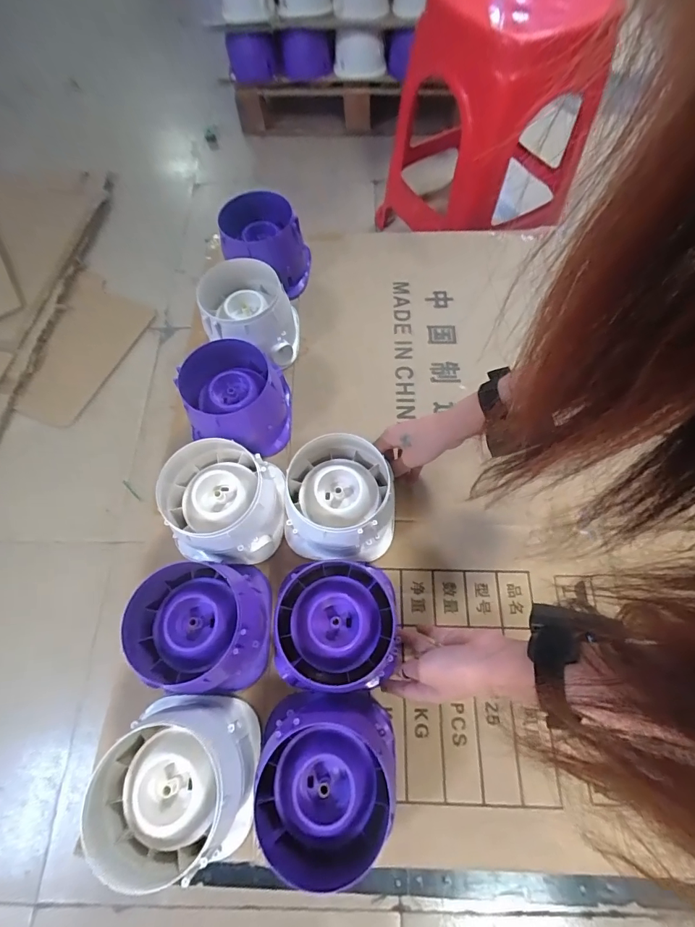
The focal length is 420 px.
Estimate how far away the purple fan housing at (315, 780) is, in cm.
38.8
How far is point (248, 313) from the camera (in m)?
0.565
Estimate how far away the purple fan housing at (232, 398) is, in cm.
55.4
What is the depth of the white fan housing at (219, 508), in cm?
50.1
